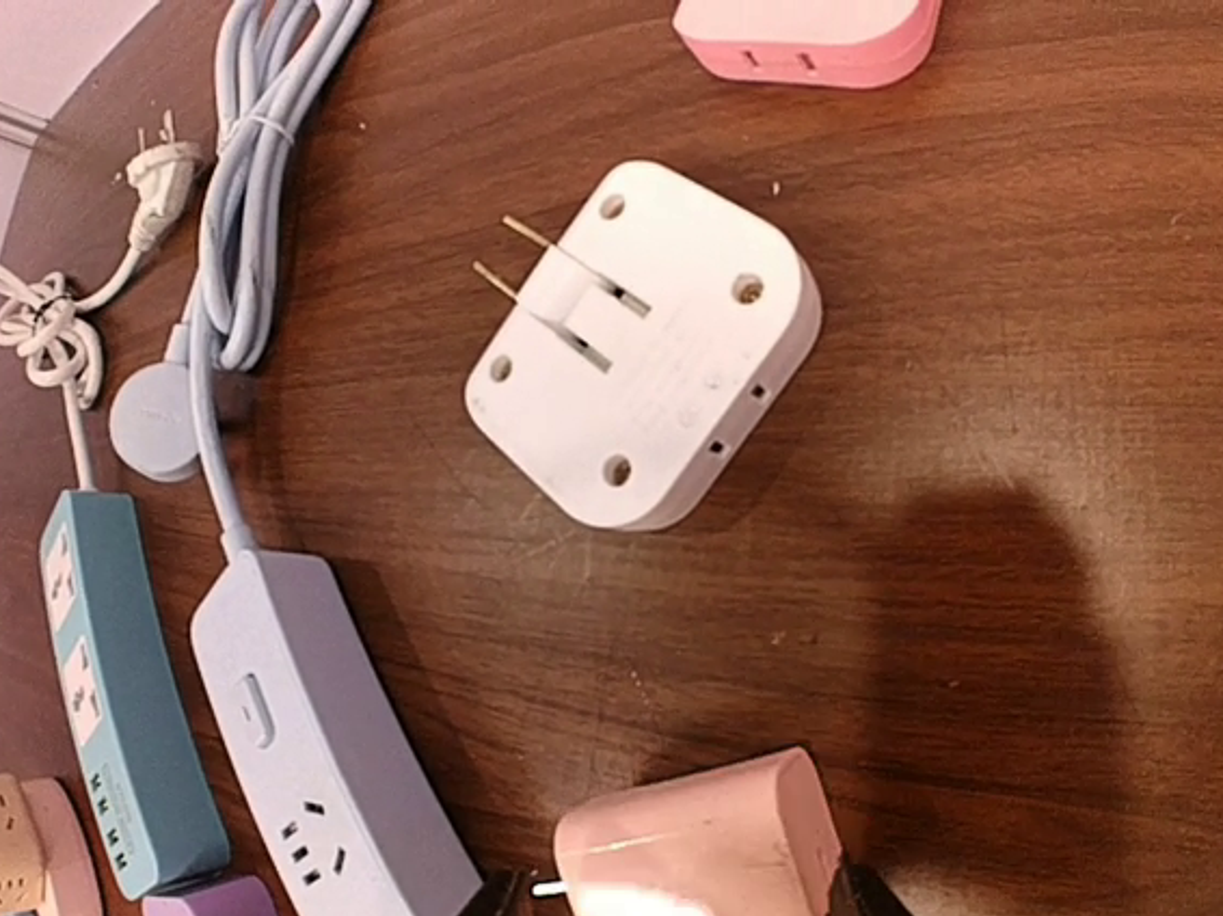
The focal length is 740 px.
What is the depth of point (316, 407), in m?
0.194
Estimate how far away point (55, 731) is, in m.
0.291
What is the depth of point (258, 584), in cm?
15.9
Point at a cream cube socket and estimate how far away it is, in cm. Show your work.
Pixel: (655, 329)
Opposite edges: (521, 470), (722, 200)
Size in pixels = sqrt((722 - 521)^2 + (470 - 200)^2) = 337 px
True size: about 6.4 cm
Distance from the camera = focal length * true size / size in pixels = 740 * 6.4 / 337 = 14.1 cm
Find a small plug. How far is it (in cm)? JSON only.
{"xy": [163, 171], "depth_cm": 23.0}
